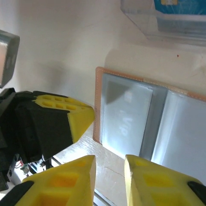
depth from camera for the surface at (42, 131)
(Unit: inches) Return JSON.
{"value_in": 6.3}
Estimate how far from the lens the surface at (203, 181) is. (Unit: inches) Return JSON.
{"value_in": 5.8}
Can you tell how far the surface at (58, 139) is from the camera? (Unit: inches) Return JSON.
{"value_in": 6.6}
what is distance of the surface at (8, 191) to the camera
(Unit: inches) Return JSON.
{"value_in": 5.6}
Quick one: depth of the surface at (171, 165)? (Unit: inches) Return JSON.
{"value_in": 6.4}
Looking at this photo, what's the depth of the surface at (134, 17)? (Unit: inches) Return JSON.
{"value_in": 6.0}
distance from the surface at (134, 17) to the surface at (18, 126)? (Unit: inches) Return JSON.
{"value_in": 5.8}
